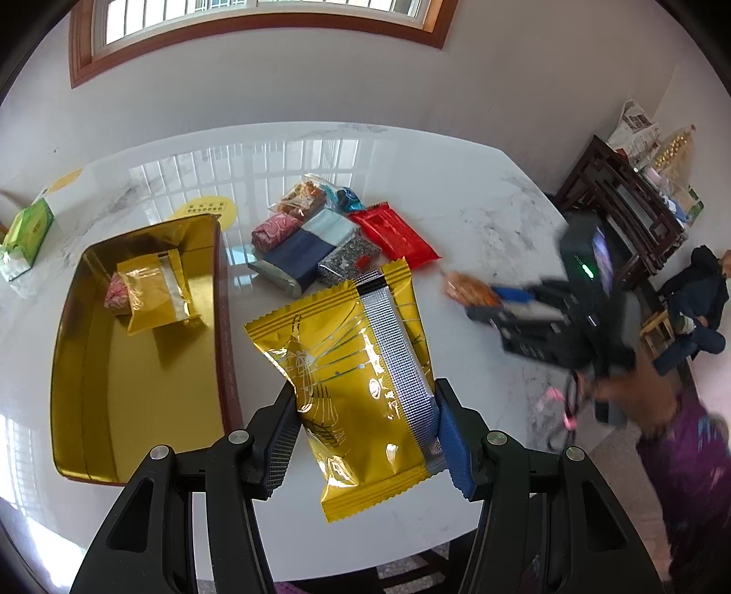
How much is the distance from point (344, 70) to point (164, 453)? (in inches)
~47.4 inches
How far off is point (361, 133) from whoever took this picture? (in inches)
~19.4 inches
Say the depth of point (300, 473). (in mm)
~180 millimetres
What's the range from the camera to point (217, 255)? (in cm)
~21.5 centimetres
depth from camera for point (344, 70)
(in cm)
~78.9 centimetres
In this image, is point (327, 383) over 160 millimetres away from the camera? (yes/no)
no
